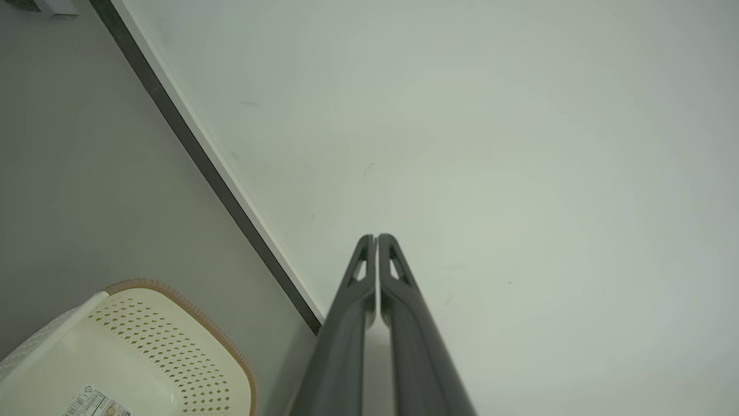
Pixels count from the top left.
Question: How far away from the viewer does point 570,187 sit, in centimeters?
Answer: around 57.7cm

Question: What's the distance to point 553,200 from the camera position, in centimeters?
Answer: around 59.6cm

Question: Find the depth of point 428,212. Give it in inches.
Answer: around 25.5in

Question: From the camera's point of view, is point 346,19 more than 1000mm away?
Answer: no

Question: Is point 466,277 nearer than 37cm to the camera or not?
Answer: no

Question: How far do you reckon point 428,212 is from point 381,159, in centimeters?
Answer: around 16.4cm

